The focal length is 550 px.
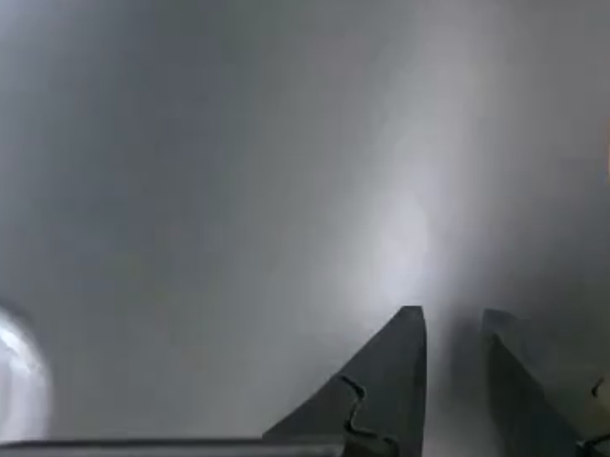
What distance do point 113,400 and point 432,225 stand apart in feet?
0.353

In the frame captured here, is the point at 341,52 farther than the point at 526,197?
Yes

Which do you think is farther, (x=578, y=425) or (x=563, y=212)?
(x=563, y=212)

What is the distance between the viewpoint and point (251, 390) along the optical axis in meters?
0.157

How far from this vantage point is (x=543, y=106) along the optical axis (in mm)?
140

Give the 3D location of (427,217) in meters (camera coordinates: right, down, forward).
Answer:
(0.034, -0.003, 0.147)

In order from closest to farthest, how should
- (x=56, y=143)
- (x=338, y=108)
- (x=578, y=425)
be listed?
(x=578, y=425)
(x=338, y=108)
(x=56, y=143)

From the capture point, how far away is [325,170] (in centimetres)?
15.9

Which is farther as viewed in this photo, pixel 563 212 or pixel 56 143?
pixel 56 143

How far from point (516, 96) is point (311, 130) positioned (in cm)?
6.0

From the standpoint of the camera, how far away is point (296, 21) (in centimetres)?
17.0

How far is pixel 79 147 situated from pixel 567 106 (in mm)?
152

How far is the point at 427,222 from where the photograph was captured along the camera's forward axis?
147 mm

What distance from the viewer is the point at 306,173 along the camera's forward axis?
161 millimetres

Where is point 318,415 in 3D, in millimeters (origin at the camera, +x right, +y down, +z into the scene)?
(2, 22, 64)

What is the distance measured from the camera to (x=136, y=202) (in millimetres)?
180

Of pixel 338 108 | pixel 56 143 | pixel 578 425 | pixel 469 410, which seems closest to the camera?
pixel 578 425

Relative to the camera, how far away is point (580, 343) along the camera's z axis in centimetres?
12.8

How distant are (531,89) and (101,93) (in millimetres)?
136

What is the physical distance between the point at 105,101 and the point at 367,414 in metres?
0.158

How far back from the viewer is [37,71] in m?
0.202

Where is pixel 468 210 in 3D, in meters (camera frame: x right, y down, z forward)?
(0.045, -0.005, 0.144)
